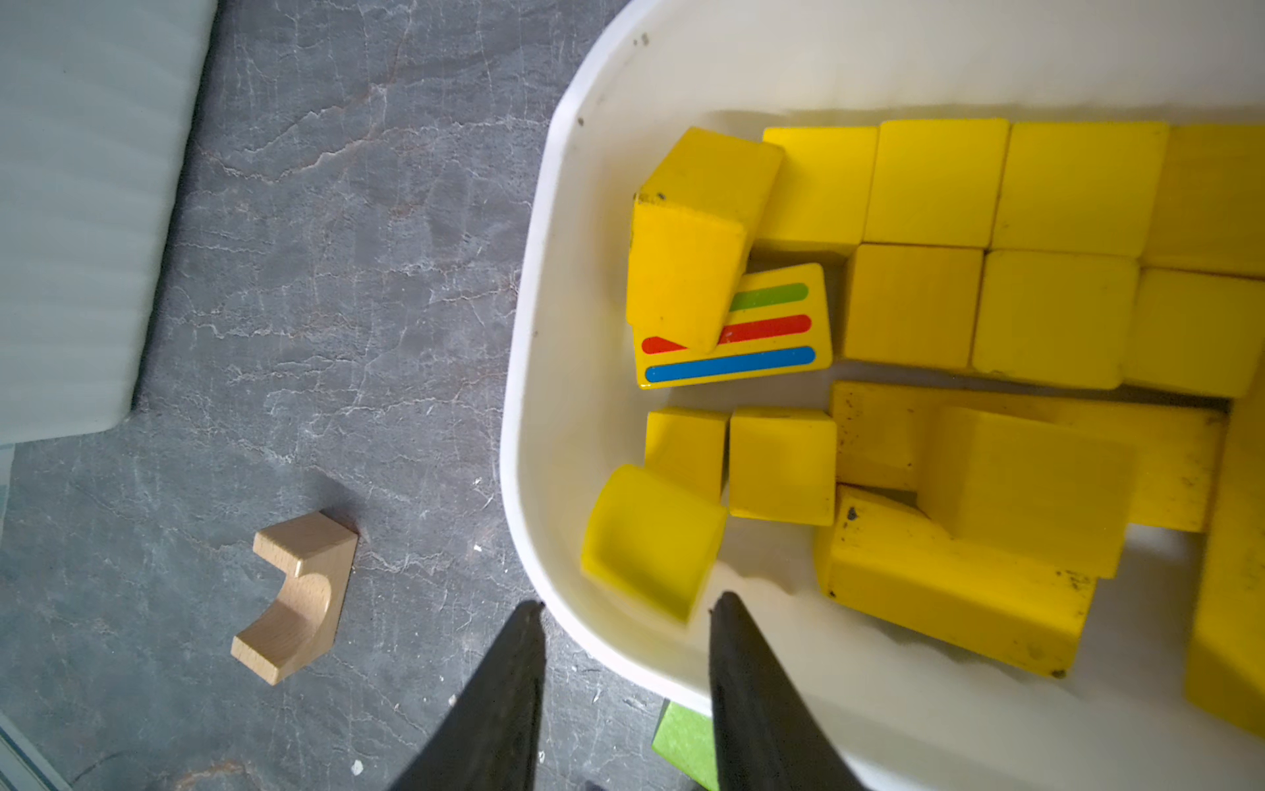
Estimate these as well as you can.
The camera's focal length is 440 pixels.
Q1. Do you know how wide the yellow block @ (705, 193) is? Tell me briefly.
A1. I'd put it at 0.030 meters.

